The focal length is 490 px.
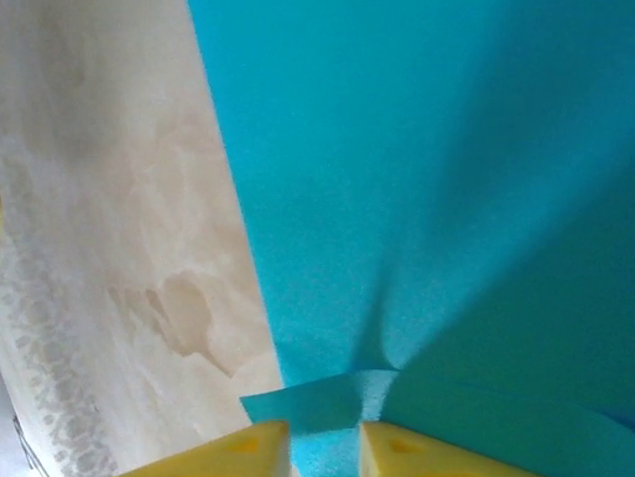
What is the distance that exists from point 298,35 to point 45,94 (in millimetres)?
136

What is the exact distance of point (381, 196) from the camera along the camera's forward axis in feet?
0.243

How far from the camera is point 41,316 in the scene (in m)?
0.295

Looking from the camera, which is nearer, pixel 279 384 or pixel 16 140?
pixel 279 384

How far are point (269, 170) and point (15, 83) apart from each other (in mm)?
160

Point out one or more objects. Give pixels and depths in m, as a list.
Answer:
- paper (426,143): 0.066 m

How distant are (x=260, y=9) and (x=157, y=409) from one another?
0.496ft

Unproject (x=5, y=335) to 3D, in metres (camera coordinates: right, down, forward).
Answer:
(-0.285, 0.088, 0.443)

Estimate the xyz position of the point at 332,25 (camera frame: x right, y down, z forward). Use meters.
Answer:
(0.002, -0.031, 0.072)

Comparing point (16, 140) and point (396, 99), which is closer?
point (396, 99)

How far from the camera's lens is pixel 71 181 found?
180mm

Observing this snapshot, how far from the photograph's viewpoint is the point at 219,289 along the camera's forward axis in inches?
4.69

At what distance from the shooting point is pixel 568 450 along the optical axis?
0.199 feet

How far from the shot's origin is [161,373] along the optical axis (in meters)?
0.168

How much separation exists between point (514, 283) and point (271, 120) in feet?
0.164

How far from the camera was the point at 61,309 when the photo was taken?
0.824ft

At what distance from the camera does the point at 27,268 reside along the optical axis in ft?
0.934

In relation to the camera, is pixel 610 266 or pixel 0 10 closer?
pixel 610 266
